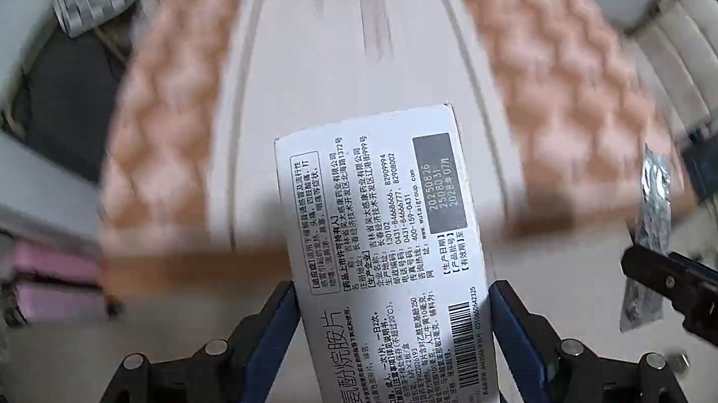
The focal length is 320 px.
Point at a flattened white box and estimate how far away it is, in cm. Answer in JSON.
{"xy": [386, 273], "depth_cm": 11.2}
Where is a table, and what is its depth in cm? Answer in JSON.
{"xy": [340, 69], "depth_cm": 30.3}
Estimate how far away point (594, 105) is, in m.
0.323
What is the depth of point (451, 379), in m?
0.110
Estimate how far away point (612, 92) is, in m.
0.335
